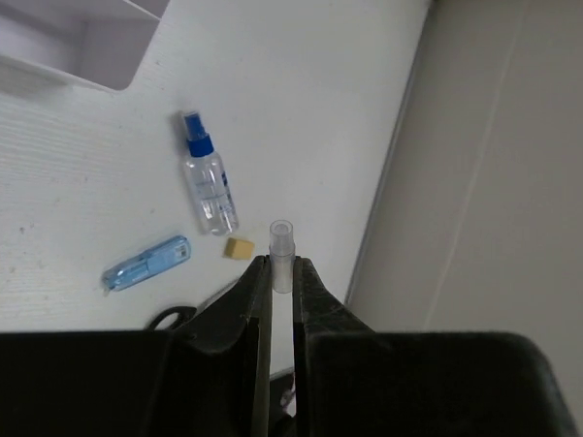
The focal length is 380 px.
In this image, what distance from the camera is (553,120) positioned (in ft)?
1.95

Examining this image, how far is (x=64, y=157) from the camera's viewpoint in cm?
29.0

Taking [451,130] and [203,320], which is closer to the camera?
[203,320]

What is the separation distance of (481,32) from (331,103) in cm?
36.7

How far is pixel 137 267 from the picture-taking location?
0.35 meters

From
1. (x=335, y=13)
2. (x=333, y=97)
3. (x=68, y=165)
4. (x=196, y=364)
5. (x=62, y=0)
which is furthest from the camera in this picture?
(x=333, y=97)

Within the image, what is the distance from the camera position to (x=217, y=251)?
43.6 centimetres

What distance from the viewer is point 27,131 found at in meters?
0.27

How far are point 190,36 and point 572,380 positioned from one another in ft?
2.30

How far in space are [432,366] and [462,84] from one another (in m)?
0.77

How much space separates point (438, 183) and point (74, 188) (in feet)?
1.98

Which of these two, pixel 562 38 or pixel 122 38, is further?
pixel 562 38

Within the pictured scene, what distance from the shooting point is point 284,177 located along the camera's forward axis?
19.38 inches

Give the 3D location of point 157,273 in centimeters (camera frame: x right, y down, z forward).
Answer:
(-12.9, 5.3, 36.9)

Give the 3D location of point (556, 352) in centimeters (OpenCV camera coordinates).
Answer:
(41.6, 21.0, 57.8)

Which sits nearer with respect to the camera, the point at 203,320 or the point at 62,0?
the point at 203,320

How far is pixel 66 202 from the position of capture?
29.9cm

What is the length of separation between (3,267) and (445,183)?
0.66 m

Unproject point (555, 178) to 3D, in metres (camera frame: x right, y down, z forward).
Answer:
(0.420, -0.063, 0.589)

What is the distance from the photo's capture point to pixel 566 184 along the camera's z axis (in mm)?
578

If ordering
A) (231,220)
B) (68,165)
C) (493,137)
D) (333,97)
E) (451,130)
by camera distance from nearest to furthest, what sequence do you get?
(68,165), (231,220), (333,97), (493,137), (451,130)

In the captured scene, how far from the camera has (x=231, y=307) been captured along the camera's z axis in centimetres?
9.2

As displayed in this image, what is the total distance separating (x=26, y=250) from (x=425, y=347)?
0.33m
